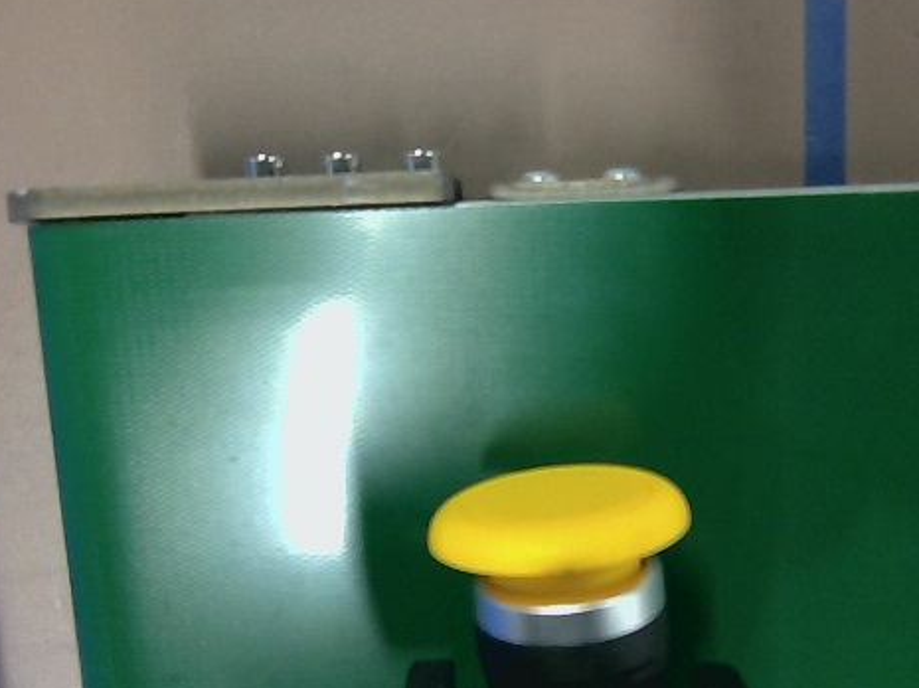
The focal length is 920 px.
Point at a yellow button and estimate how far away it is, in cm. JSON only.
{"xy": [556, 532], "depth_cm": 14.3}
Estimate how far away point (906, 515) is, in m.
0.17
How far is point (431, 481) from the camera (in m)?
0.17
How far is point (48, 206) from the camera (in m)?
0.16
